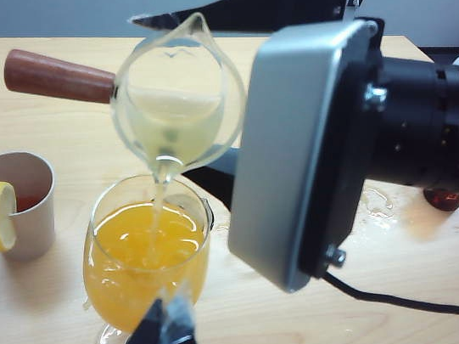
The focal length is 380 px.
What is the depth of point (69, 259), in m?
0.40
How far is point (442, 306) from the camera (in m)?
0.42
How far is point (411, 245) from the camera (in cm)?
47.9
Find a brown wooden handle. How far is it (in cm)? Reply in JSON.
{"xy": [57, 77], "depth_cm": 16.8}
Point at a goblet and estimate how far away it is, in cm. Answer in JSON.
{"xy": [148, 262], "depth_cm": 21.9}
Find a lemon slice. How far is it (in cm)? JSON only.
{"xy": [2, 217], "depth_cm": 30.6}
